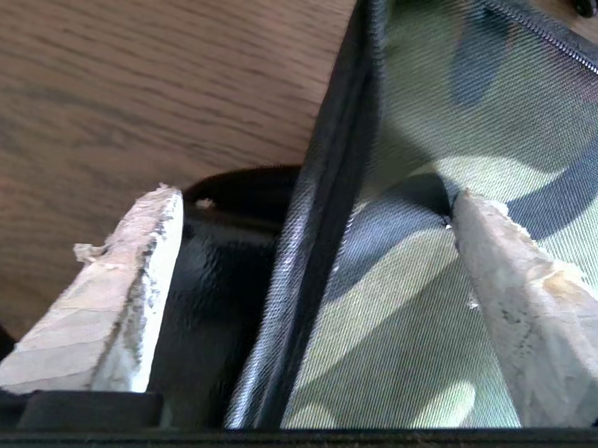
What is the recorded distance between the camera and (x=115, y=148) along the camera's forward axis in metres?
0.28

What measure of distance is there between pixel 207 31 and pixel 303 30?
0.07 meters

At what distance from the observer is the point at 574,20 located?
293mm

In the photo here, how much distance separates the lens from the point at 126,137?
27.9cm

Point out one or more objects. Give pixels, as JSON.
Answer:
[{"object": "camouflage lid", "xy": [476, 155]}]

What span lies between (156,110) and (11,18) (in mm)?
116

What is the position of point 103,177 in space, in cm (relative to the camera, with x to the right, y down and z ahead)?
(-13.8, -3.3, 28.0)

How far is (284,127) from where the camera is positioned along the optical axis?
28.6cm

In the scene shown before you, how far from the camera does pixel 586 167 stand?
14.4 centimetres

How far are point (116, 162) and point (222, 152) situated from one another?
75mm

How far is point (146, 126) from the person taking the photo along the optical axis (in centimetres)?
28.0

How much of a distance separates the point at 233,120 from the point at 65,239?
147 millimetres

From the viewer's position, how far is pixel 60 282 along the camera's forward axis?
11.12 inches

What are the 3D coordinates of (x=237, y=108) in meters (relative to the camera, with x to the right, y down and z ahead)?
(-0.043, -0.082, 0.283)

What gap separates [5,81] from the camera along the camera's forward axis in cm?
27.1
